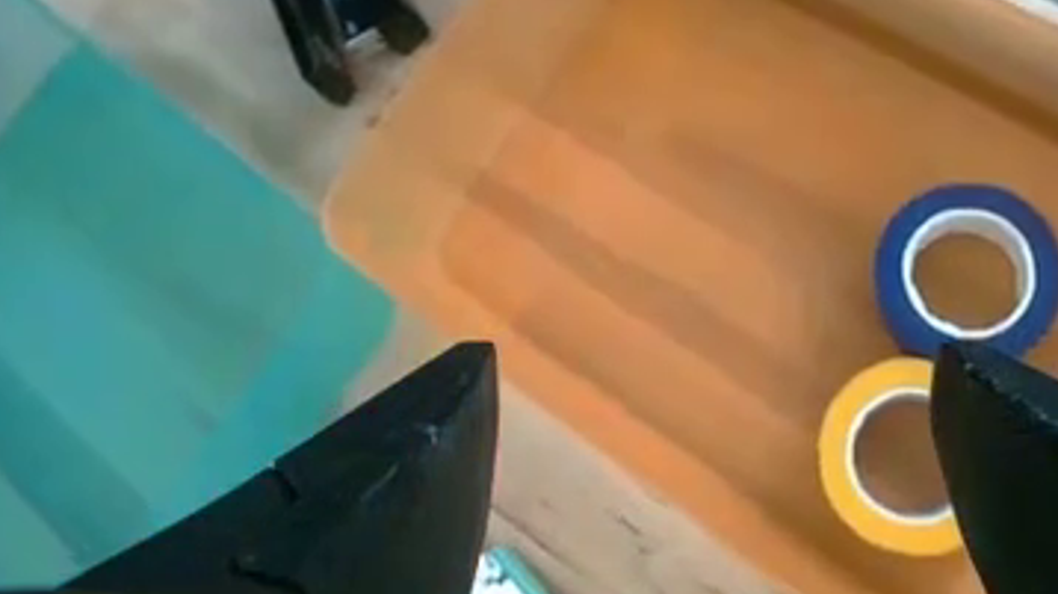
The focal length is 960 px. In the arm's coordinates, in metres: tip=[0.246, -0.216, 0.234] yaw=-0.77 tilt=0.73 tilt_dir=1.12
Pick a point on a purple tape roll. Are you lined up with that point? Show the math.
Purple tape roll: pixel (970, 267)
Spot straight below the gripper: (852, 479)
Offset right in the image: about 0.045 m
Offset up in the image: about 0.074 m
Image right, in the arm's axes = (cos(yaw), sin(yaw)) = (cos(-0.77), sin(-0.77)) = (0.718, -0.696)
Image up, in the arm's axes = (-sin(yaw), cos(yaw)) = (0.696, 0.718)
Move = offset right * image right + offset up * image up = 0.045 * (0.718, -0.696) + 0.074 * (0.696, 0.718) = (0.084, 0.022) m
Target = tip + move = (0.246, -0.216) + (0.084, 0.022) = (0.330, -0.194) m
Distance to move = sqrt(0.084^2 + 0.022^2) = 0.087 m
Lined up (within 0.02 m)? 0.087 >= 0.02, so no
